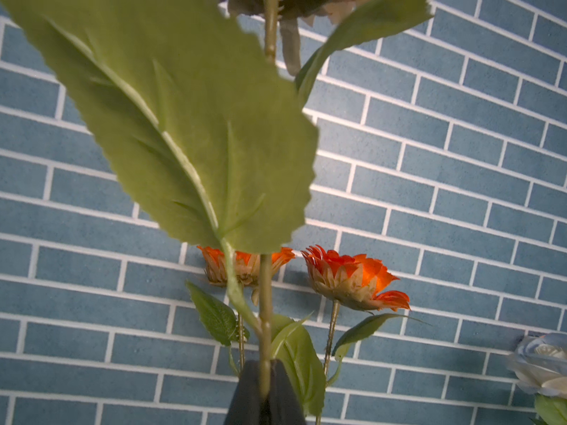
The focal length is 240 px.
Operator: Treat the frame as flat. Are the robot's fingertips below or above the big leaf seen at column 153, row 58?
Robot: below
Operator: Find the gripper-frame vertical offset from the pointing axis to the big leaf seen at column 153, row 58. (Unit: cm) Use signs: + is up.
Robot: 9.6
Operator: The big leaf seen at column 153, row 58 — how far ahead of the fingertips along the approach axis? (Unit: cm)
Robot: 0.6
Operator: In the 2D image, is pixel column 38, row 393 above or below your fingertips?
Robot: below
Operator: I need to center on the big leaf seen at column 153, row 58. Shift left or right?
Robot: left
